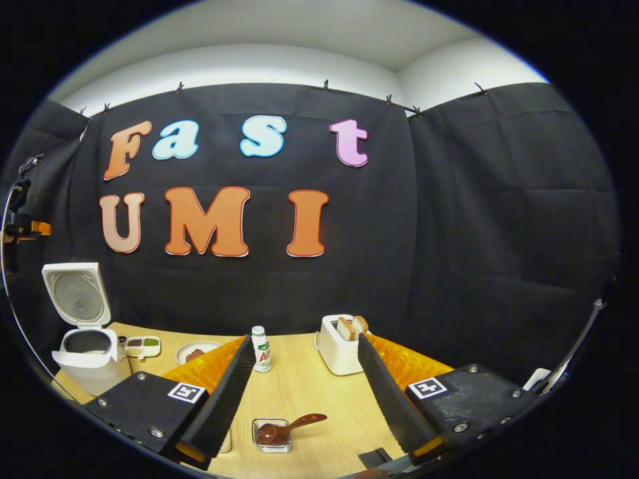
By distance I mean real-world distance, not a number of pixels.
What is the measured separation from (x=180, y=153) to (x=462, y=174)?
1.23 m

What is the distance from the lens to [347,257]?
3.070ft

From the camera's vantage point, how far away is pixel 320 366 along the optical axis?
0.59 metres

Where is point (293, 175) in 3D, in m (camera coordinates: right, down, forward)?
(-0.104, -0.296, 0.836)

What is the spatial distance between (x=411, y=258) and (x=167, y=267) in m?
1.16

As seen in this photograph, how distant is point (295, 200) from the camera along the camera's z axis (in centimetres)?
84.6

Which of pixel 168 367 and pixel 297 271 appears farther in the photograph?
pixel 297 271

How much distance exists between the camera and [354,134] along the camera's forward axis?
88.5cm

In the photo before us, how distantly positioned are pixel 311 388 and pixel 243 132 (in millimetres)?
1078

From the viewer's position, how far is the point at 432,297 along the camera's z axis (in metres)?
0.88

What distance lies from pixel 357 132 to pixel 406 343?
1.25m

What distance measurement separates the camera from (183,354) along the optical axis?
0.55 meters

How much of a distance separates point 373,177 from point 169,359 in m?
1.21

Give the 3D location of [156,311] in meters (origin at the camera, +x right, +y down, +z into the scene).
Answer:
(-0.759, 0.387, 0.731)

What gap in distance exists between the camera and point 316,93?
81.4 centimetres

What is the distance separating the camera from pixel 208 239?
77.1 centimetres

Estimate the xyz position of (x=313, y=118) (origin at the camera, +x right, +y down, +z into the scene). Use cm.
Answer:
(-1.4, -62.5, 82.8)

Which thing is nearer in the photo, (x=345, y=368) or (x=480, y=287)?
(x=345, y=368)

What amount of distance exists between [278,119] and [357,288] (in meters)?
0.94

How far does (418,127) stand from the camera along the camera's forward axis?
96.2 centimetres

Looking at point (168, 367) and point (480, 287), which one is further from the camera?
point (480, 287)
